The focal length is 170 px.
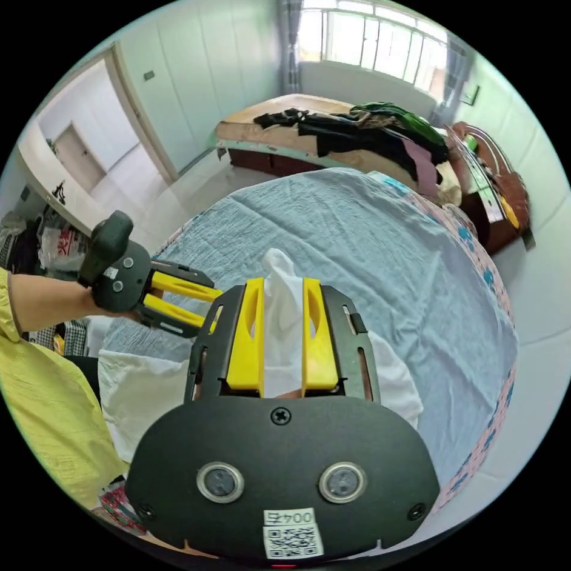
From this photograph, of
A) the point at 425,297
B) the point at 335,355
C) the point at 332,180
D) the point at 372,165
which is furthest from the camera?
the point at 372,165

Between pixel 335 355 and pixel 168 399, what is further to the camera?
pixel 168 399

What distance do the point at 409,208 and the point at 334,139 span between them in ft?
3.110

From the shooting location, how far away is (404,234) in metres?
0.300

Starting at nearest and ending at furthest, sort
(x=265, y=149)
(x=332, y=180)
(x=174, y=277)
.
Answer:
(x=174, y=277), (x=332, y=180), (x=265, y=149)

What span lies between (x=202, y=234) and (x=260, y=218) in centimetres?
12.3

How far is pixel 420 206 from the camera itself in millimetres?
333

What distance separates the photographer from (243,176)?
57.08 inches

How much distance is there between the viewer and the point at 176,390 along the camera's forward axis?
207 millimetres

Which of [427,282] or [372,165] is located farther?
[372,165]

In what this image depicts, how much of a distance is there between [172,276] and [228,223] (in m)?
0.187

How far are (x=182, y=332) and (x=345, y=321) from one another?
0.156 m

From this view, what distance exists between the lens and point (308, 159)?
40.99 inches

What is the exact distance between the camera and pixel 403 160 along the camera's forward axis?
720 millimetres

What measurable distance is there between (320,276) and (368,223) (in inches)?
6.37

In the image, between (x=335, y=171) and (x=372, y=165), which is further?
(x=372, y=165)

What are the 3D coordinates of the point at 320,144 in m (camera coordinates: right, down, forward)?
(0.243, -0.961, 0.907)

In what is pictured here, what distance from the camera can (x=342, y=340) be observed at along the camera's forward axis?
7.4 centimetres

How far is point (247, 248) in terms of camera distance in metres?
0.293

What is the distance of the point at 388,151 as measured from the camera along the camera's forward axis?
73.1 cm

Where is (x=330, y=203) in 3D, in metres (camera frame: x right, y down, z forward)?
(0.094, -0.171, 0.325)

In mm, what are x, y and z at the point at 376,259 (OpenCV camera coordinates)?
(168, -49, 283)

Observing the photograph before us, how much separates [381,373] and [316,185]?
39.6 centimetres
